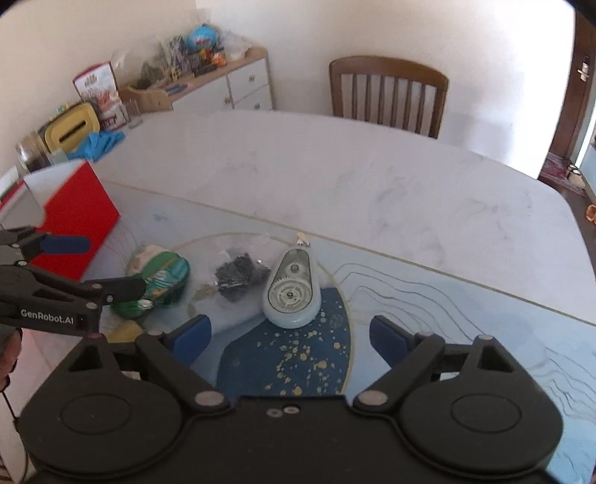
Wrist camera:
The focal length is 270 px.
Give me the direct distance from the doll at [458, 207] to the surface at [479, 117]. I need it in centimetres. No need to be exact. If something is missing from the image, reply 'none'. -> none
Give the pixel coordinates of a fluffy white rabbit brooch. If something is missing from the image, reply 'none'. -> none
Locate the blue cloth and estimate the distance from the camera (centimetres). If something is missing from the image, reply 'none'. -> [100, 143], 54 cm
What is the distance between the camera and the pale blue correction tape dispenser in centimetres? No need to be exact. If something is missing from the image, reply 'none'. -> 24 cm
